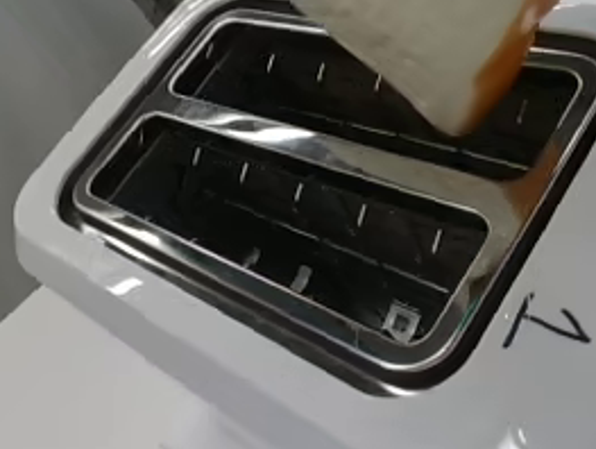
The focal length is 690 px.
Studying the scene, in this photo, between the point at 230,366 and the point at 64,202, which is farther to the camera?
the point at 64,202

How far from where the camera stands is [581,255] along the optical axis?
5.69 inches

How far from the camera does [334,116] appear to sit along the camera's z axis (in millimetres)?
243

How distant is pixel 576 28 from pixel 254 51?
11.9 cm

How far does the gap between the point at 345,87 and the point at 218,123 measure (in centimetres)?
4.5

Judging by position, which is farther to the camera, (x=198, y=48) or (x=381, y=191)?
(x=198, y=48)

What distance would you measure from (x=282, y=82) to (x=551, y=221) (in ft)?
0.425

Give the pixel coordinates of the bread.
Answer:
(424,7)

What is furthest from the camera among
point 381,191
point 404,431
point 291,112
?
point 291,112

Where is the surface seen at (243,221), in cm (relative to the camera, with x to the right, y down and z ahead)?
(-1.8, -0.1, 23.1)

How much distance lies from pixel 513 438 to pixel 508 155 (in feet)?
0.303

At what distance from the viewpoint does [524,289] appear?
14.6cm

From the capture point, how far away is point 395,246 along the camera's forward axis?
18.8 centimetres

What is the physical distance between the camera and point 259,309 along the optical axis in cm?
17.4

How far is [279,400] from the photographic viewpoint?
0.514 feet

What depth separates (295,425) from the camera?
0.508 feet

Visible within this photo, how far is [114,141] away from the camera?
0.244m

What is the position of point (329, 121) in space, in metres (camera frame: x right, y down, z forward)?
(0.011, -0.037, 0.244)
